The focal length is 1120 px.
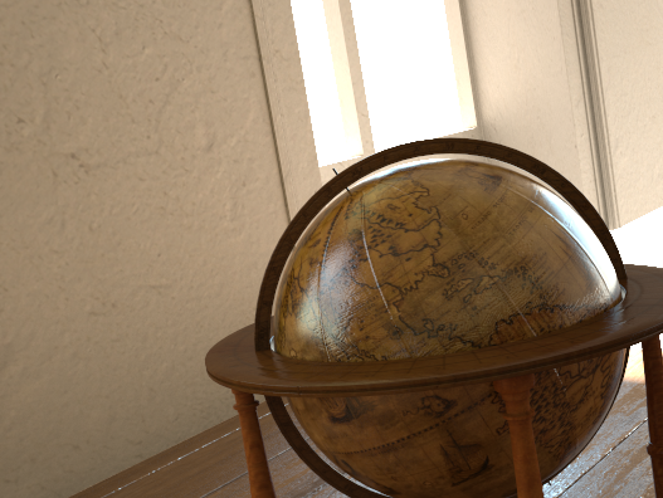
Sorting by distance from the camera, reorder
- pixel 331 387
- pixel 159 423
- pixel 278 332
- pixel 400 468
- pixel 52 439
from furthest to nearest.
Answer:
pixel 159 423
pixel 52 439
pixel 278 332
pixel 400 468
pixel 331 387

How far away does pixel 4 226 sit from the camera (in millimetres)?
4953

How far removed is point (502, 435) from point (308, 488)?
2.28 metres

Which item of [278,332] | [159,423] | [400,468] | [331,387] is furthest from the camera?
[159,423]

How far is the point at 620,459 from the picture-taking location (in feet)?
14.7

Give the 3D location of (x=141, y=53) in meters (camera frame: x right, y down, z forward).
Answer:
(-0.97, -1.00, 5.72)

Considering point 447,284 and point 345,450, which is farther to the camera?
point 345,450

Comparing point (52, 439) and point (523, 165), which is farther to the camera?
point (52, 439)

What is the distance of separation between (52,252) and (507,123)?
6179mm

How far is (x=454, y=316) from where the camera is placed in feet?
8.27

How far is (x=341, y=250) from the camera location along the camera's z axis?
106 inches

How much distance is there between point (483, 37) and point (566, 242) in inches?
317

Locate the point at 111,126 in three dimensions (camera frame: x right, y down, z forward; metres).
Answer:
(-1.09, -0.61, 5.52)

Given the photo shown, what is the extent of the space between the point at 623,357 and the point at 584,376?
225 mm

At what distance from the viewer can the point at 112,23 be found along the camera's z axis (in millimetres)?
5576

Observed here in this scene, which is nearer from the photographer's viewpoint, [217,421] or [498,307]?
[498,307]

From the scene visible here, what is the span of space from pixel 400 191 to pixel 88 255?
2948 mm

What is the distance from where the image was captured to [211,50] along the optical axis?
20.2 feet

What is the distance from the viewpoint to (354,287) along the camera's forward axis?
8.57 feet

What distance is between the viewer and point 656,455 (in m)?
3.07

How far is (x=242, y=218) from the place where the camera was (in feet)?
20.6

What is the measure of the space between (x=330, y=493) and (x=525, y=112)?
642cm

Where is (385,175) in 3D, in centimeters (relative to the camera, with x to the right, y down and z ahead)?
(14, -18, 284)
